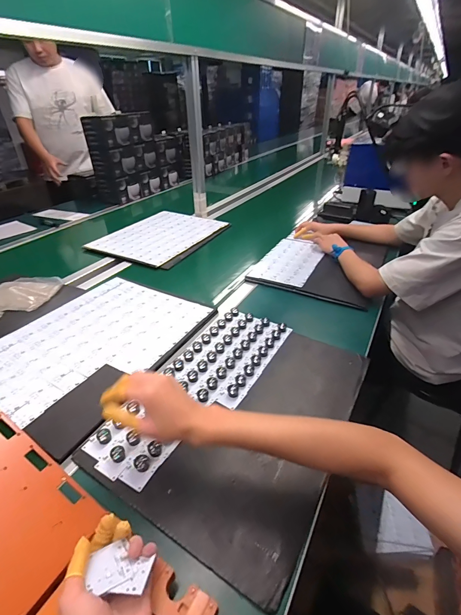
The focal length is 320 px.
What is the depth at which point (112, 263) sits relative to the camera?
108.2 centimetres

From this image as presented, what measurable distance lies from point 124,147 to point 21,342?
3.985 ft

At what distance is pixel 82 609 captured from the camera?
11.50 inches

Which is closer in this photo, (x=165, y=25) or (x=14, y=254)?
(x=165, y=25)

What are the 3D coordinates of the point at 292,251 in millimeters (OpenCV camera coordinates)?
(211, -193, 1107)

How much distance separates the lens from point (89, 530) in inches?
15.24

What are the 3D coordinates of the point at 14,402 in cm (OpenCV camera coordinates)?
(-39.4, 17.3, 58.9)

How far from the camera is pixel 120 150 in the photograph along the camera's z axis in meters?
1.566

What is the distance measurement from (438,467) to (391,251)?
0.934 m

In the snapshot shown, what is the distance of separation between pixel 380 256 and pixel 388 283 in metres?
0.384

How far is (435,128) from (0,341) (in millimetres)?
1082

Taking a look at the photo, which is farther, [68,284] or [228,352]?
[68,284]

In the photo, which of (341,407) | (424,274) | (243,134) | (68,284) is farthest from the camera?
(243,134)

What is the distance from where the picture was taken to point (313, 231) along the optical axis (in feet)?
4.019

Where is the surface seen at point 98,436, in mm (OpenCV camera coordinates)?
(-219, 214, 538)

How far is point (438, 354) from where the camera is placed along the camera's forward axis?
0.924 metres

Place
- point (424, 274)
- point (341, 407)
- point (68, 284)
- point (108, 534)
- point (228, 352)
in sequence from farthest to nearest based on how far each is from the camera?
point (68, 284), point (424, 274), point (228, 352), point (341, 407), point (108, 534)

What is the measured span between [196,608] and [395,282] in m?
0.742

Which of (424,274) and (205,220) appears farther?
(205,220)

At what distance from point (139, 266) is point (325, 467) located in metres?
0.868

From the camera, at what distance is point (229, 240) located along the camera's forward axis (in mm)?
1602

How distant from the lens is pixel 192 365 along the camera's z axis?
0.684 meters

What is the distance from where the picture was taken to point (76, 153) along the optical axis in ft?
5.989
